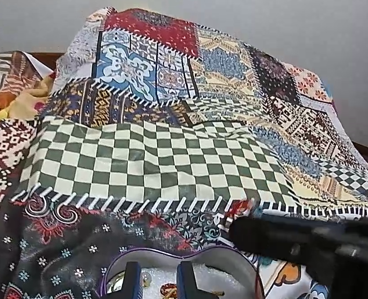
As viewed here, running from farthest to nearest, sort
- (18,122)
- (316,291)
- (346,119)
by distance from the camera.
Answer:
(346,119)
(18,122)
(316,291)

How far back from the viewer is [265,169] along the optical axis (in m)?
0.27

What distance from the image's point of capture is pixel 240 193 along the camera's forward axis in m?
0.23

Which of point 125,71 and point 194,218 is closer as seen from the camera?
point 194,218

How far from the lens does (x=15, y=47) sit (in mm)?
1275

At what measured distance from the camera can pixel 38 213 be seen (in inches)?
6.92

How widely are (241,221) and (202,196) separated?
103 mm

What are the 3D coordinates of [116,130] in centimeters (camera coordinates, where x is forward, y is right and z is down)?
(27.3, -6.7, -2.0)

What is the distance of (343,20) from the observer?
1.33 metres

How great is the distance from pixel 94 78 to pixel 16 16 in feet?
3.94

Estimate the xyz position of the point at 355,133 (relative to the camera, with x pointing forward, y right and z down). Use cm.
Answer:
(186.5, 133.1, -18.2)

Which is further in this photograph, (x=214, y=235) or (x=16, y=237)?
(x=214, y=235)

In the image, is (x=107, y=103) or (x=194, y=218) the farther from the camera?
(x=107, y=103)

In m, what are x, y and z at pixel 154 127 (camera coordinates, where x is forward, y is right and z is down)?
(0.307, -0.032, -0.025)

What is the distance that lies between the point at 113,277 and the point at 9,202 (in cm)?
11.3

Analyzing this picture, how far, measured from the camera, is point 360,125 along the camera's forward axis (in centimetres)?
181.1

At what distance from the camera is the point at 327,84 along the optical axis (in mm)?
1609

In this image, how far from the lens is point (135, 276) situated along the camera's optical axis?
0.10 meters

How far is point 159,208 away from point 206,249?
59 mm

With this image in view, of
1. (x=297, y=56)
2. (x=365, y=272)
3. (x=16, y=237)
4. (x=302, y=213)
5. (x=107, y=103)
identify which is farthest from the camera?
(x=297, y=56)

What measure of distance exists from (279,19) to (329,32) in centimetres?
33.6

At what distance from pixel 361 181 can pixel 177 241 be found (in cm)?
35.0

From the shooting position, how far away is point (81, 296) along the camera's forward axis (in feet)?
0.49
